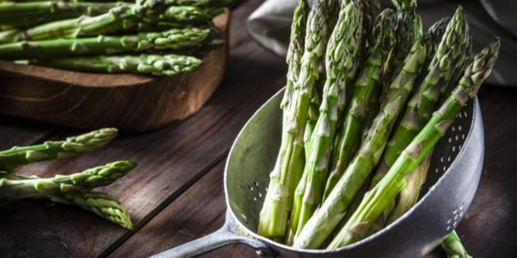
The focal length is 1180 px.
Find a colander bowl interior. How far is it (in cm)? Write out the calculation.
Pixel: (263, 158)
Edges: (224, 176), (462, 147)
Apparent size = sqrt((462 - 224)**2 + (176 - 147)**2) = 240 px
Real size ~ 17.5 cm
Distance = focal length * real size / apparent size = 1180 * 17.5 / 240 = 86.0 cm
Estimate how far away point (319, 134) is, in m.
0.824
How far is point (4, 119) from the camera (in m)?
1.043
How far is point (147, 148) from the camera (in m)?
0.994
